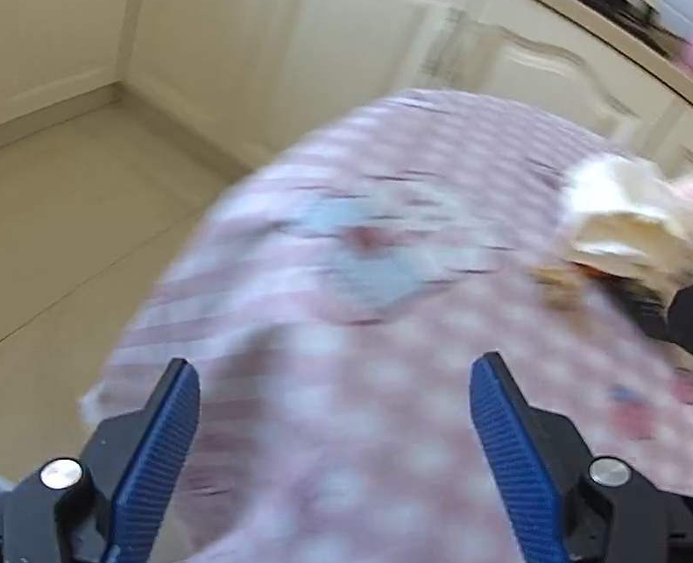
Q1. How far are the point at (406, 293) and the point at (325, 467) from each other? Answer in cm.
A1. 8.8 centimeters

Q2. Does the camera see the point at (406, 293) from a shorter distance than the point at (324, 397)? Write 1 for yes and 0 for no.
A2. 0

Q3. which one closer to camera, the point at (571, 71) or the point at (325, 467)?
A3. The point at (325, 467)

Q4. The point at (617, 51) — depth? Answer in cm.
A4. 78.2 centimeters

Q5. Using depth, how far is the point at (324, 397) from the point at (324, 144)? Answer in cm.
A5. 16.4 centimeters

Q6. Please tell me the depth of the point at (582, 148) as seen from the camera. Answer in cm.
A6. 45.0 centimeters

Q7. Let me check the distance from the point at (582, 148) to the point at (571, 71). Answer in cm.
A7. 49.6 centimeters

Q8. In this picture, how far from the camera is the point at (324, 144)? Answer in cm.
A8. 29.7 centimeters

